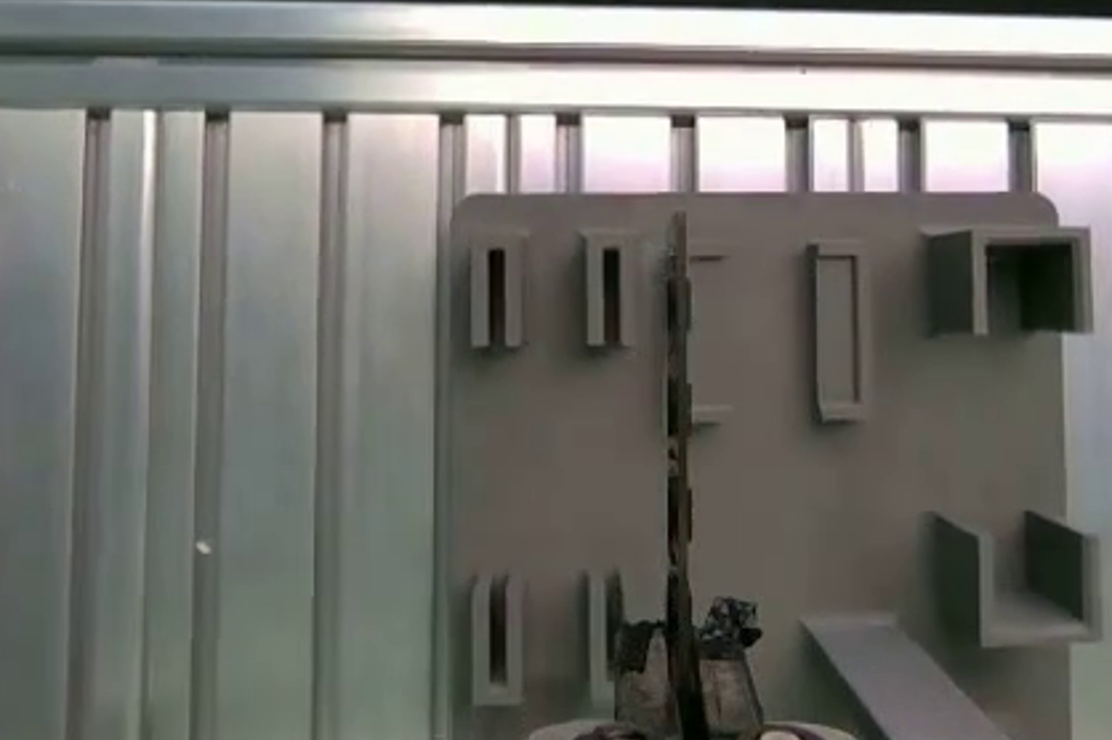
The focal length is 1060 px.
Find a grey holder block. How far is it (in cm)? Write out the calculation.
Pixel: (1049, 605)
Opposite edges: (935, 582), (1098, 577)
Size in pixels = √((1098 - 935)² + (582 - 577)²) = 163 px
Actual size ≈ 4.9 cm
Distance = focal length · actual size / size in pixels = 1060 · 4.9 / 163 = 31.9 cm
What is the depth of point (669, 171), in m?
0.36
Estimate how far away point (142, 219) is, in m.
0.35
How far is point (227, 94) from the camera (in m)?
0.35
